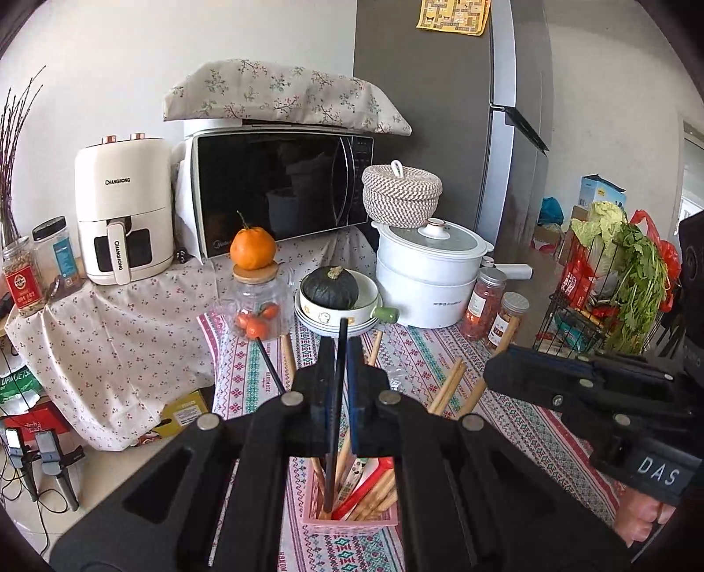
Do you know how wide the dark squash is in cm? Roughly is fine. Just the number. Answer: 10
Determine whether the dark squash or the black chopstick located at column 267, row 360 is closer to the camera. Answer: black chopstick
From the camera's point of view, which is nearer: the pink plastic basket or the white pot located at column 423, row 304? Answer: pink plastic basket
